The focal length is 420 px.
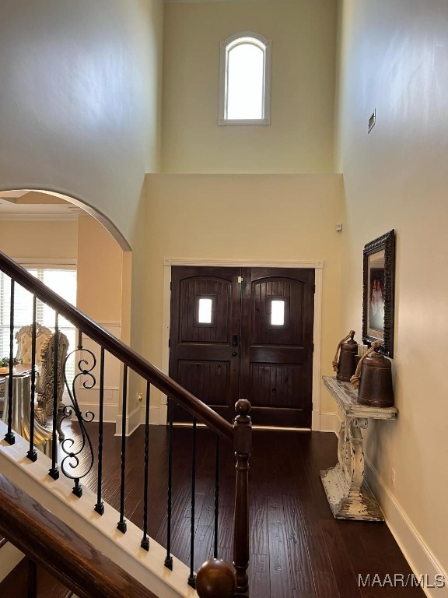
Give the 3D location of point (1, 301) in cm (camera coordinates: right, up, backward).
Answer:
(-362, -4, -689)

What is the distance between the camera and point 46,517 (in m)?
0.77

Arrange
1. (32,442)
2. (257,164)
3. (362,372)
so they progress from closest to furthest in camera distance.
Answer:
(32,442) < (362,372) < (257,164)

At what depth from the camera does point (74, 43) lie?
10.8 feet

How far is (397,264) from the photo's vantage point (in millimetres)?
3076

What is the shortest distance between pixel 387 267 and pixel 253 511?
213 cm

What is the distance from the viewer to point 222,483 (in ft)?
12.1

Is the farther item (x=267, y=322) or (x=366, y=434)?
(x=267, y=322)

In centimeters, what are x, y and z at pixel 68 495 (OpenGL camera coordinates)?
(-75, -95, -204)

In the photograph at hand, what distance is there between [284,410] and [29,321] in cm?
475

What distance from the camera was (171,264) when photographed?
17.9 ft

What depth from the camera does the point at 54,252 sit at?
6605 mm

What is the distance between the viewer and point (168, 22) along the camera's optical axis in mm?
6441

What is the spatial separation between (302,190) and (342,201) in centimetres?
51

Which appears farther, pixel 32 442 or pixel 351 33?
pixel 351 33

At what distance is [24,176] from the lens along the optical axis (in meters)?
2.69

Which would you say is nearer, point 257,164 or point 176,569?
point 176,569

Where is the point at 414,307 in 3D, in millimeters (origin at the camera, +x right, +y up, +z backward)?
(1227, -53, -2725)

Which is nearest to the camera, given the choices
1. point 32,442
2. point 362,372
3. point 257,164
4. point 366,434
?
point 32,442

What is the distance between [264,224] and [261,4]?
3.65 metres

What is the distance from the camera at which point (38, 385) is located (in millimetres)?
3617

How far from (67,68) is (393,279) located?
292 cm

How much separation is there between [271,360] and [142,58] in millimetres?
4118
